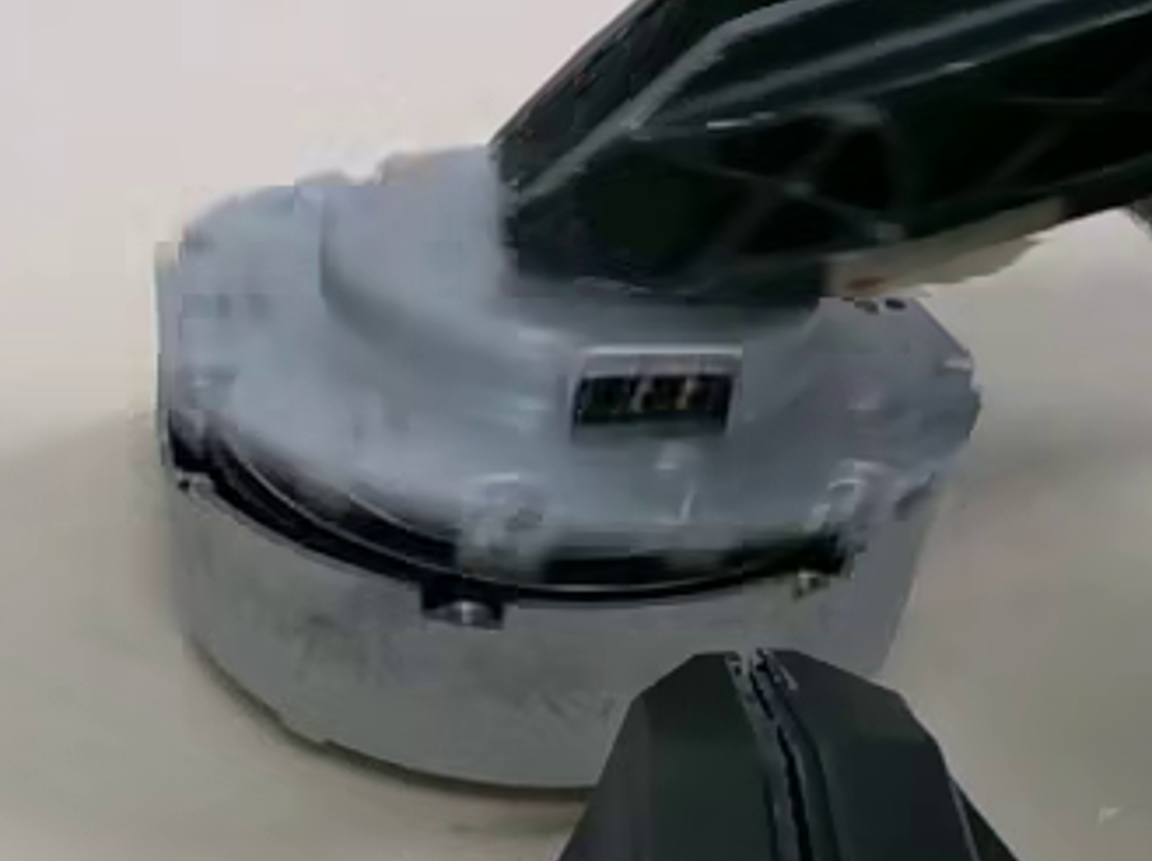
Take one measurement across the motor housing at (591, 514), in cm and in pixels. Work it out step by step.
True span ≈ 8.1 cm
Edges: (157, 358), (898, 625)
Span in the image = √((898 - 157)² + (625 - 358)²) = 788 px
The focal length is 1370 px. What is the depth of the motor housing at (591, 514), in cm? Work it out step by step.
Distance = focal length × true span / span in the image = 1370 × 8.1 / 788 = 14.1 cm
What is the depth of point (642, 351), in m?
0.124
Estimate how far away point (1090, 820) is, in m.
0.153
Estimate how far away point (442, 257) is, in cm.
13.5
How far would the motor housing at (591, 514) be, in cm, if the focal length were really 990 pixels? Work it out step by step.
Distance = focal length × true span / span in the image = 990 × 8.1 / 788 = 10.2 cm
